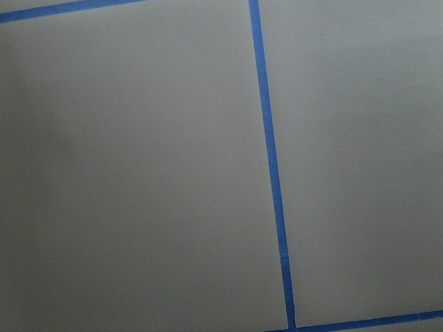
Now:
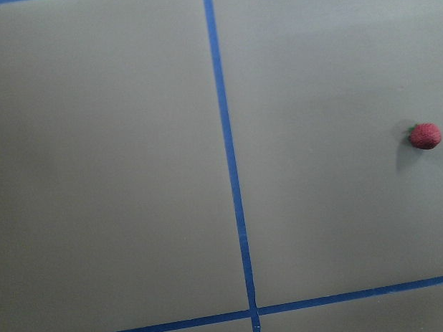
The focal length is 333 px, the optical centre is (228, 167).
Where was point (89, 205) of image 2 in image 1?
[130, 219]
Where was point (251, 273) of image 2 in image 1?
[292, 293]
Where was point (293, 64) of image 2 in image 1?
[343, 79]
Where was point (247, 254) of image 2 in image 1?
[288, 273]
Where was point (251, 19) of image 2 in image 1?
[300, 31]
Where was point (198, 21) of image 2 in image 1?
[244, 33]
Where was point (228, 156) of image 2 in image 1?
[271, 174]
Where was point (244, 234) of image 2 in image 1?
[285, 253]
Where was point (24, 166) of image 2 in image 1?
[68, 179]
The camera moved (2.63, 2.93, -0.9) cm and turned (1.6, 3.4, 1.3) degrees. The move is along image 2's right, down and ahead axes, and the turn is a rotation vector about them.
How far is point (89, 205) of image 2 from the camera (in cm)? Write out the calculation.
Same point in image 1: (130, 219)
Lens distortion: small
With the camera's turn undone = (130, 219) rotated by (-1.6, -3.4, -1.3) degrees = (109, 232)
Parallax in y = 232 - 205 = 27 px
Pixels from centre = 232 - 167 = 65 px
Depth = (focal length · move down - pixels from centre · move ahead) / parallax = (333 · 2.93 - 65 · (-0.9)) / 27 = (975.69 - (-58.5)) / 27 = 1034.19 / 27 = 38.3 cm
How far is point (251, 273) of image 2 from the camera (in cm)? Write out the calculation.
Same point in image 1: (292, 293)
Lens distortion: small
With the camera's turn undone = (292, 293) rotated by (-1.6, -3.4, -1.3) degrees = (275, 301)
Parallax in y = 301 - 273 = 28 px
Pixels from centre = 301 - 167 = 134 px
Depth = (focal length · move down - pixels from centre · move ahead) / parallax = (333 · 2.93 - 134 · (-0.9)) / 28 = (975.69 - (-120.6)) / 28 = 1096.29 / 28 = 39.2 cm
